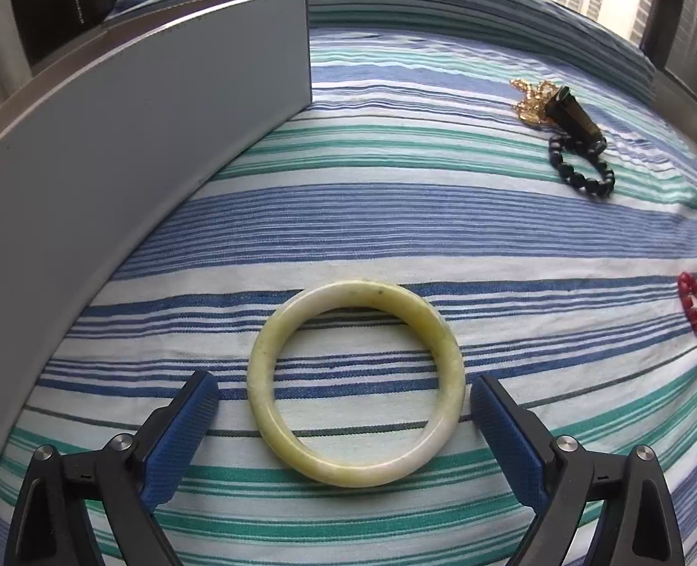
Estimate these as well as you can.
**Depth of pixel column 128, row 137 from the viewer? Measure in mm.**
Approx. 108 millimeters.

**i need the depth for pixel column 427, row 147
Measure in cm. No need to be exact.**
Approx. 19 centimeters.

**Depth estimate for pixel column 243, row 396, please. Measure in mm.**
Approx. 108 millimeters.

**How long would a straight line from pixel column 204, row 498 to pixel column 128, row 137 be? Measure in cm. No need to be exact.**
Approx. 15 centimeters.

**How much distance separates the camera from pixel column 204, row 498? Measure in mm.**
Approx. 86 millimeters.

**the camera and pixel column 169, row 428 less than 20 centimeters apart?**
Yes.

